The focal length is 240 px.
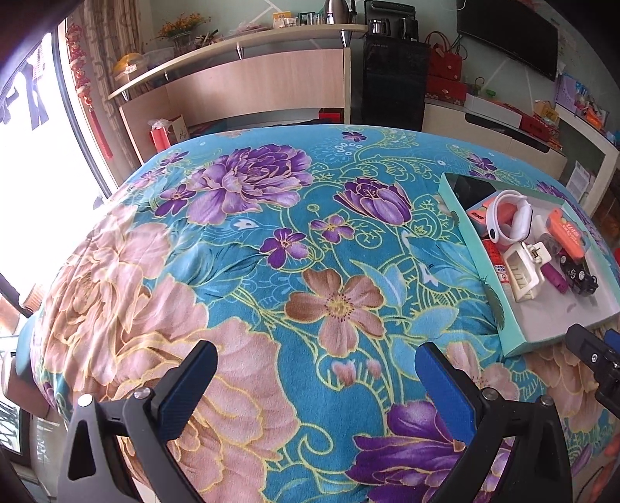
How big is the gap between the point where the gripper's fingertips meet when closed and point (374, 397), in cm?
6.2

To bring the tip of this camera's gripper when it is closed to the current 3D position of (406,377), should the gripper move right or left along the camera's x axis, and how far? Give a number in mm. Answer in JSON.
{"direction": "right", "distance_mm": 63}

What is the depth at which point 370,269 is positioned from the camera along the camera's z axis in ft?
0.667

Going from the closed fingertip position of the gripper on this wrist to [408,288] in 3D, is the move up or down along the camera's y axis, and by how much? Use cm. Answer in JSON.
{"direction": "up", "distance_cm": 2.2}

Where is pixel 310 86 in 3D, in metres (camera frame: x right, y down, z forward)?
(-0.026, -1.105, 1.088)

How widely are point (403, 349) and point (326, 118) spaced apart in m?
1.505

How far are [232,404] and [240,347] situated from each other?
0.043 metres

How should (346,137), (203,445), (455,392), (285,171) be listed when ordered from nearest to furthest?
(455,392), (203,445), (285,171), (346,137)

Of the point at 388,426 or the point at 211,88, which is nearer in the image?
the point at 388,426

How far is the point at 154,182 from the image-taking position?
0.340m

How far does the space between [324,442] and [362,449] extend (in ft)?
0.080

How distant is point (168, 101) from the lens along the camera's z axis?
1083 millimetres

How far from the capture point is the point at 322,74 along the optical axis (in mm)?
1020

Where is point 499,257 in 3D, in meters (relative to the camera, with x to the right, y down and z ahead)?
(0.176, -0.014, 0.176)

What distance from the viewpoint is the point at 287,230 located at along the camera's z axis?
0.235m

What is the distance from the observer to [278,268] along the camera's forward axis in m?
0.207

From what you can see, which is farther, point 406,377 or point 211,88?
point 211,88

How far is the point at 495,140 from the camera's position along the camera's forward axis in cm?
98.3

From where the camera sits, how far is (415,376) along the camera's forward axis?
0.469ft

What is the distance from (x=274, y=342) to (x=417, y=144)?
40.3 cm

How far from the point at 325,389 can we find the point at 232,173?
31.8cm

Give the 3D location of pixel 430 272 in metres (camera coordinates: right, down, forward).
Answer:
(0.104, 0.000, 0.196)

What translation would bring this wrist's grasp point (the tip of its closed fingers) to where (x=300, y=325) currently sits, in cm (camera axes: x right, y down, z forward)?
(-1.0, 0.4, 4.3)

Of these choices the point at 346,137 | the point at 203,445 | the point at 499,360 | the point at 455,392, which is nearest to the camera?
the point at 455,392

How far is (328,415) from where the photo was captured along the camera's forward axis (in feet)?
0.437

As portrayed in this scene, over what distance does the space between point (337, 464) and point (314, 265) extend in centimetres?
15.8
